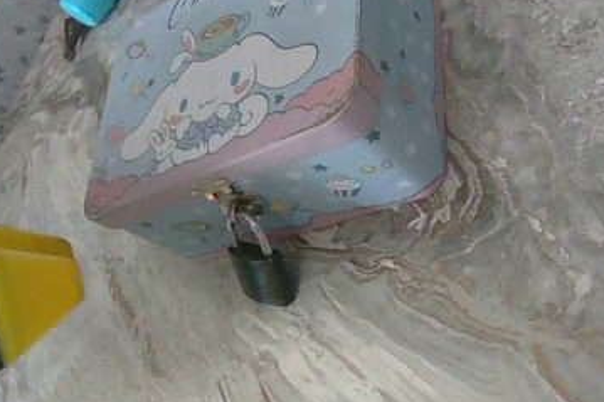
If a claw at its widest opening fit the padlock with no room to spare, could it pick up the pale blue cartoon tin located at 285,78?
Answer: no
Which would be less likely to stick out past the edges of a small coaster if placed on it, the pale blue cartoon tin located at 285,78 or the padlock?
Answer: the padlock
